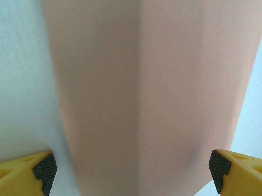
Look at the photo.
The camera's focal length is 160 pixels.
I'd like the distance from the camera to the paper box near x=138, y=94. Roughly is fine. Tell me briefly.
About 11 cm.
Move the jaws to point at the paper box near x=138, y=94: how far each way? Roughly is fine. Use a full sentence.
Move 0 cm to the right and 3 cm up to align with the paper box near x=138, y=94.
